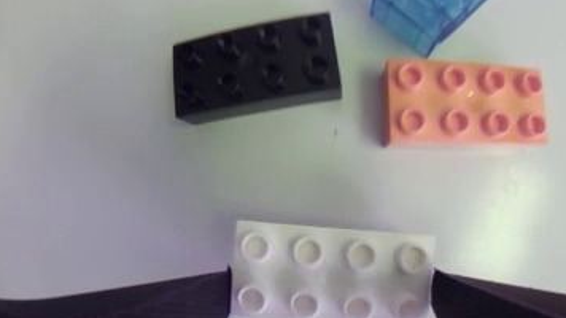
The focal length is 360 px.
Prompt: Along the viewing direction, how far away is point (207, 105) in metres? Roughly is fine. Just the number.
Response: 0.13

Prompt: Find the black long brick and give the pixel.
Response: (258, 67)

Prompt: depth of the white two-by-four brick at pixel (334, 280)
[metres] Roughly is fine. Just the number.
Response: 0.11

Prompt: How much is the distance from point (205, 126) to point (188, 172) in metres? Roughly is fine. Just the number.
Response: 0.02

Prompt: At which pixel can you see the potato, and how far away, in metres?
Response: can't see any potato

